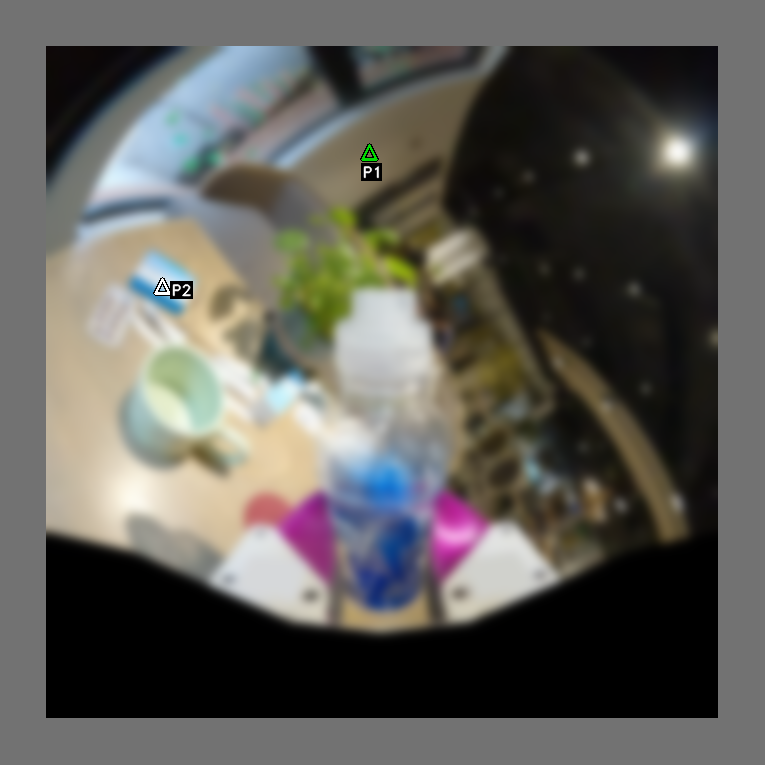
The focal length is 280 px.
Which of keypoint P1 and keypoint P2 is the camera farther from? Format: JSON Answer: {"result": "keypoint P1"}
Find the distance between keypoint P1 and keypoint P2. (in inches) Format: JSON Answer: {"result_in": 88.9}
